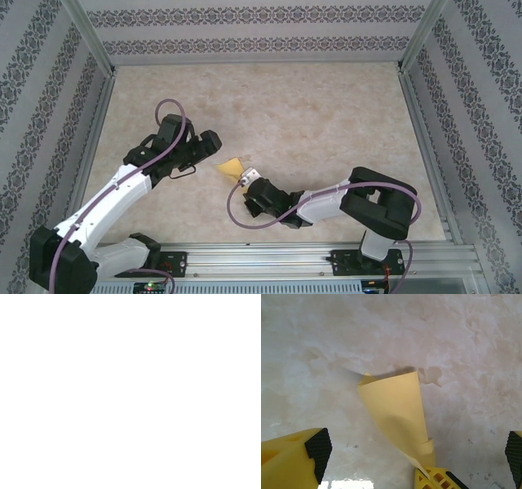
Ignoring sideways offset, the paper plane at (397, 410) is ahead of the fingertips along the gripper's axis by 13.3 cm.
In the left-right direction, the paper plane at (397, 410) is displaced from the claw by 2.6 cm to the left.
